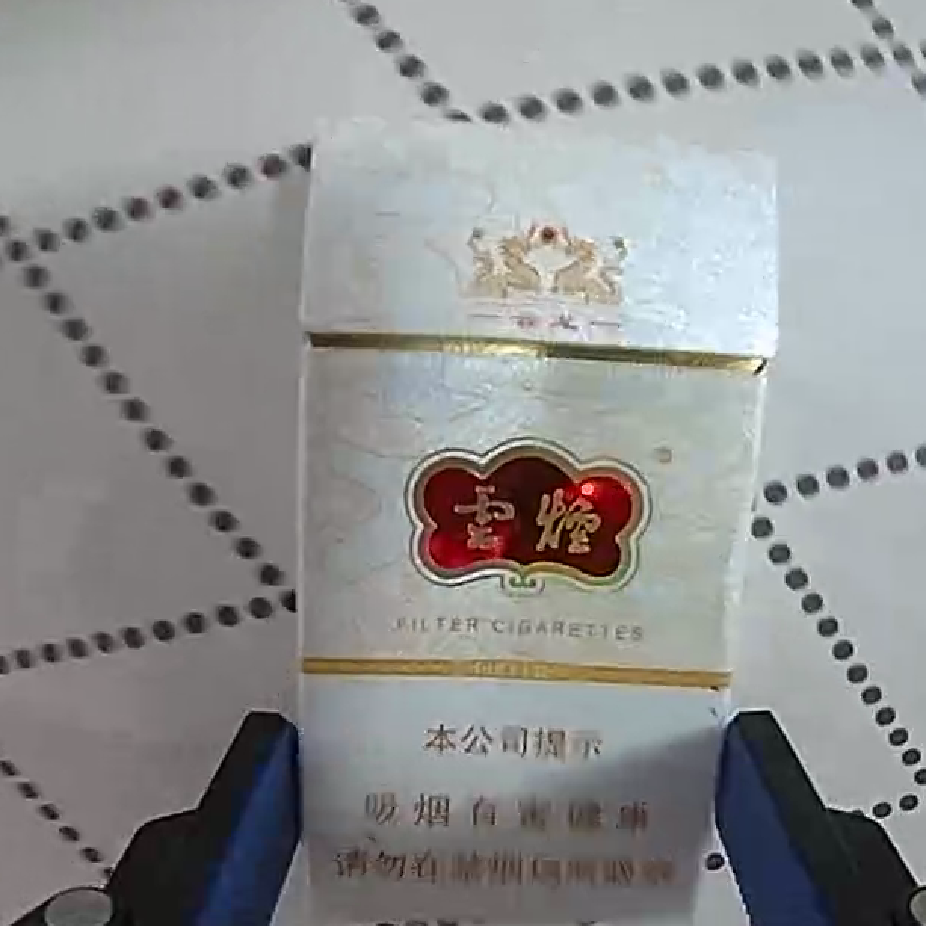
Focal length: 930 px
Determine whether the cigarette pack is narrower than 0.1 m. Return a boolean. true
How far is the cigarette pack from where the picture was taken, in m? A rough figure will do. 0.10
